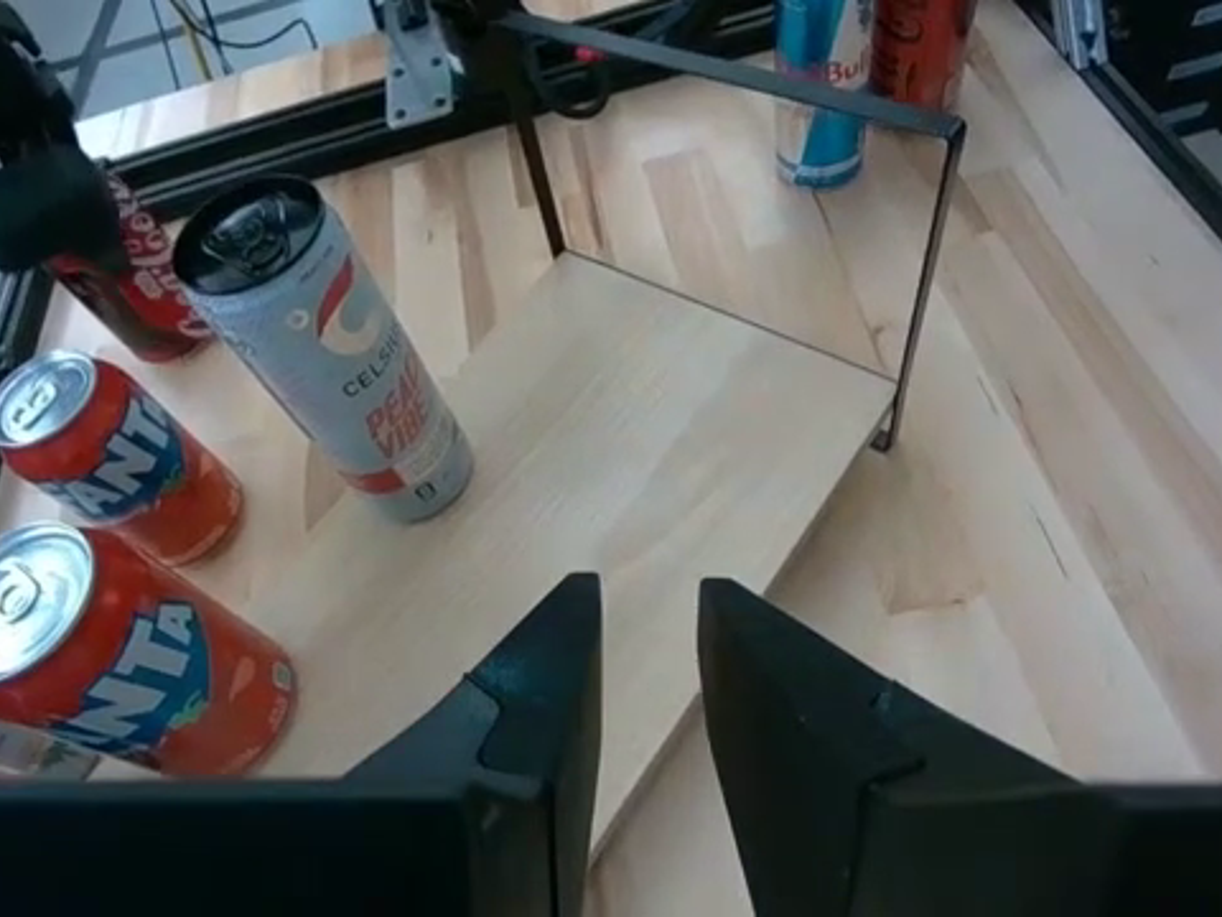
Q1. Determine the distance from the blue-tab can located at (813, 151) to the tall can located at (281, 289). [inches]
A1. ~13.7 inches

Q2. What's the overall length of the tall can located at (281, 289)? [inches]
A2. ~6.1 inches

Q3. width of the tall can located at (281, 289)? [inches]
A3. ~2.0 inches

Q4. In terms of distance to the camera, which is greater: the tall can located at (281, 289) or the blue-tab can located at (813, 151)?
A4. The blue-tab can

